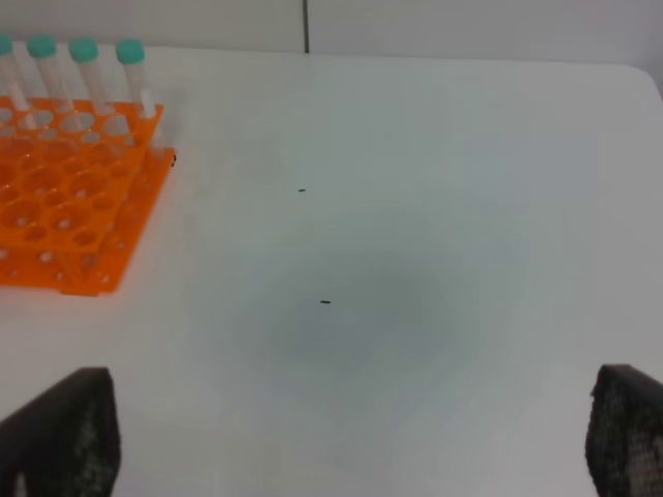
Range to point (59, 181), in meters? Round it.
0.48 m

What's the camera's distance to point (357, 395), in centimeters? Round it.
42 cm

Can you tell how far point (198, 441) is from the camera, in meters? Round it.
0.40 m

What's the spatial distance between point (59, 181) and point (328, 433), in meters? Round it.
0.28 m

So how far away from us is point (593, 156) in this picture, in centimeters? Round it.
58 cm

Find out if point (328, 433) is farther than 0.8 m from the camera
no

